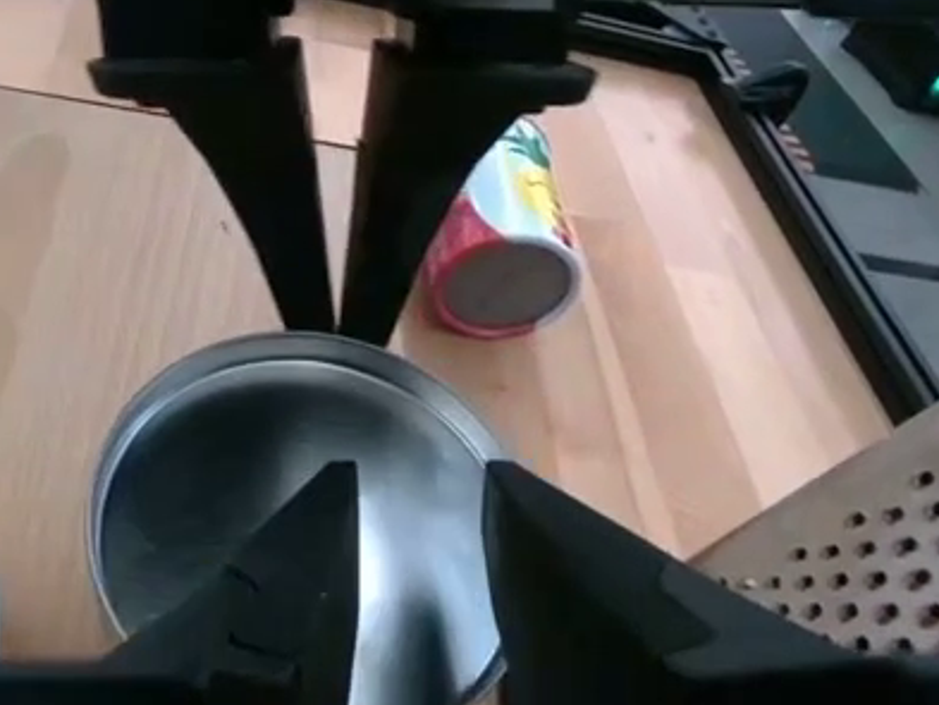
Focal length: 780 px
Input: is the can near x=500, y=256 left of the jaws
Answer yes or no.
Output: No
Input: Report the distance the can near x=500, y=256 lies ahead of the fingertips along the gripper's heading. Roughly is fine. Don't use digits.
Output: Two hundred thirteen millimetres
